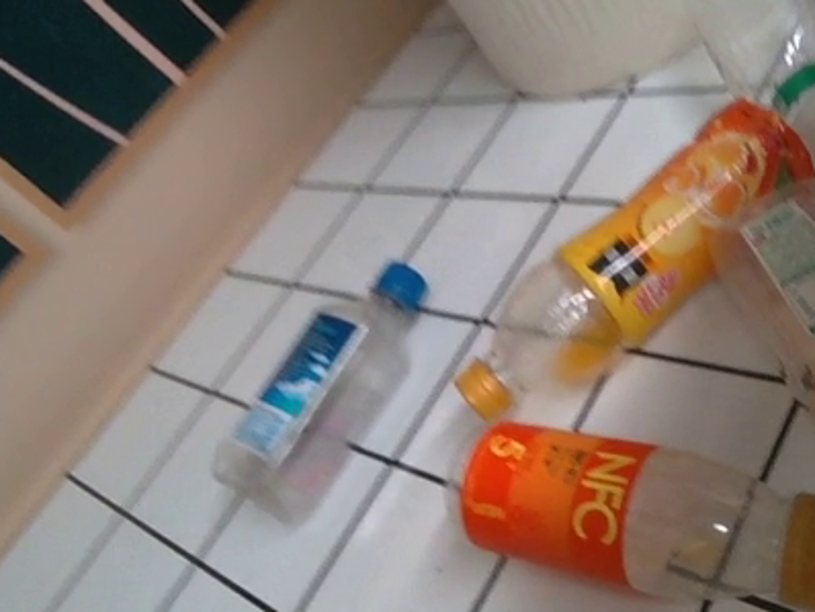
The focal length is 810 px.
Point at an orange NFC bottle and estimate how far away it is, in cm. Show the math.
Location: (644, 516)
Opposite edges: (640, 595), (675, 449)
Apparent size = √((675 − 640)² + (595 − 449)²) = 150 px
Physical size ≈ 5.7 cm
Distance = focal length × physical size ÷ apparent size = 810 × 5.7 ÷ 150 = 30.8 cm
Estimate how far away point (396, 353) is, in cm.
47.7
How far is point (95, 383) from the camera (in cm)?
64.9
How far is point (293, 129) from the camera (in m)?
0.743
